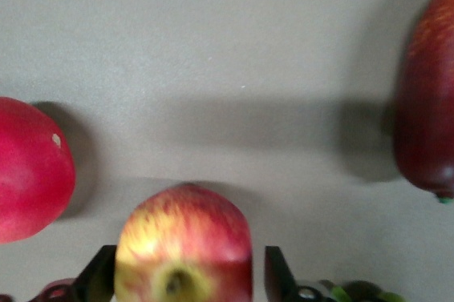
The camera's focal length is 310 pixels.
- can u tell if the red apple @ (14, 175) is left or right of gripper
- For the red apple @ (14, 175), it's left.
